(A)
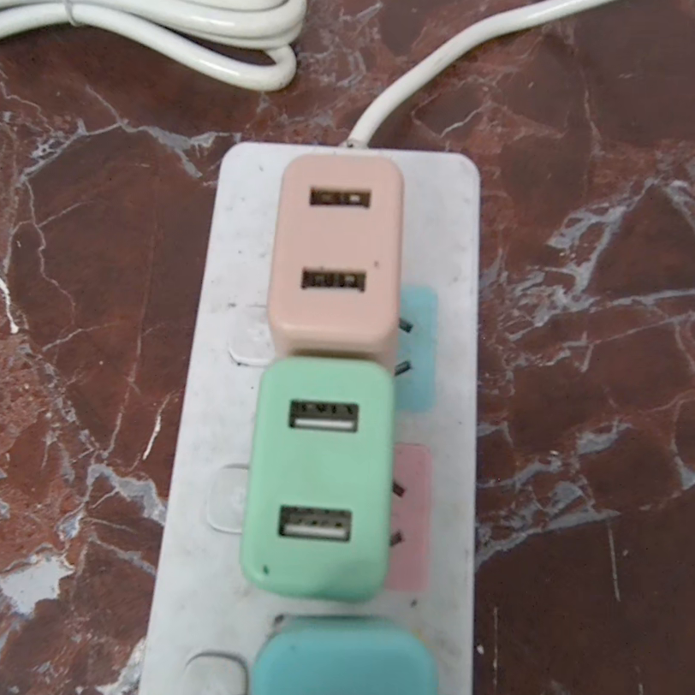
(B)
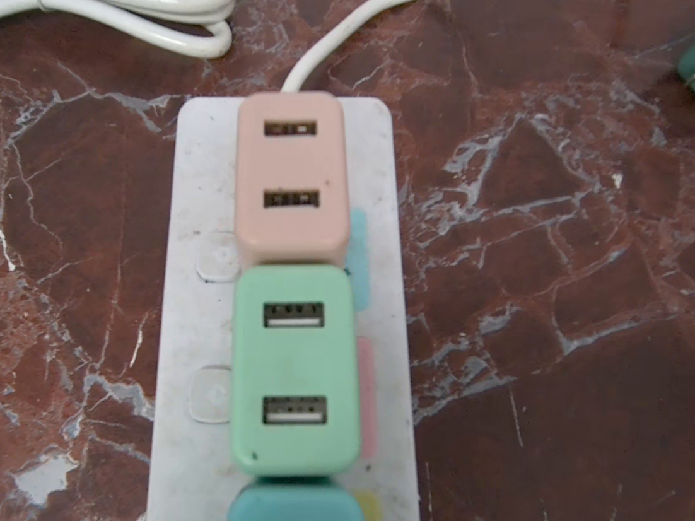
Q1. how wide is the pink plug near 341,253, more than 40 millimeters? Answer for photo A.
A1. Nope.

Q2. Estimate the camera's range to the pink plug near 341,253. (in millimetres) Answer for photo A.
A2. 114 millimeters.

